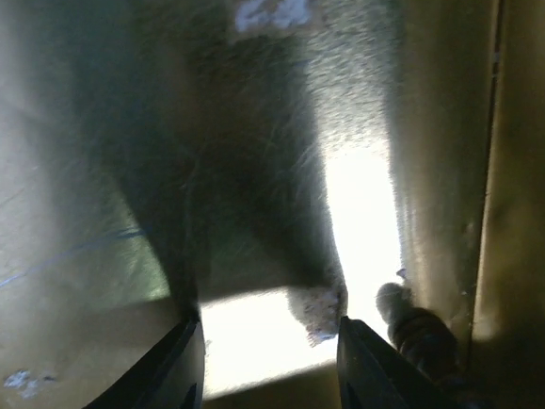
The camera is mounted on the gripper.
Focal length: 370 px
Depth reading at pixel [124, 216]? -> 8.1 cm
In three-dimensional space, how far apart are pixel [539, 97] and pixel [381, 73]? -> 3.0 cm
Find the depth of pixel [444, 129]. -> 8.4 cm
How far is pixel [42, 186] from me, looking through this camera? -> 7.6 cm
Tell me the distance from the viewpoint to pixel [381, 73]. -> 7.8 cm
Estimate depth: pixel [539, 97]. -> 7.1 cm
From where this photo was taken, how far away is pixel [511, 195]? -> 8.3 cm
What's the camera depth reading for pixel [140, 163]? -> 7.6 cm
